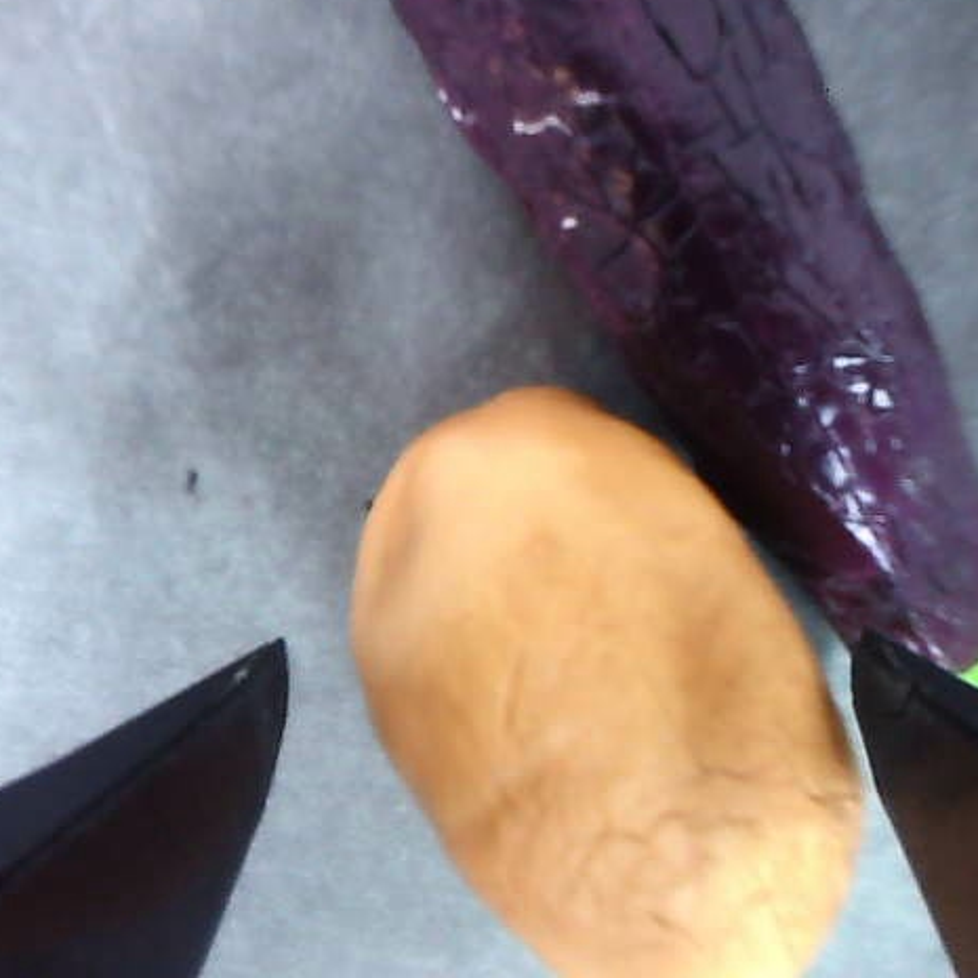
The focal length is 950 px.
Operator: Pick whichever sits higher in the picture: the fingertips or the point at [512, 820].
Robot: The fingertips
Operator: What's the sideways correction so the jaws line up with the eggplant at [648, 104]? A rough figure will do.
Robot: 1 cm to the right
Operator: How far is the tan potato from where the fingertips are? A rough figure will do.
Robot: 2 cm
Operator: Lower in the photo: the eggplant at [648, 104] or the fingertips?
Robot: The fingertips
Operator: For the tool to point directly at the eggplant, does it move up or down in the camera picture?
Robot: Up
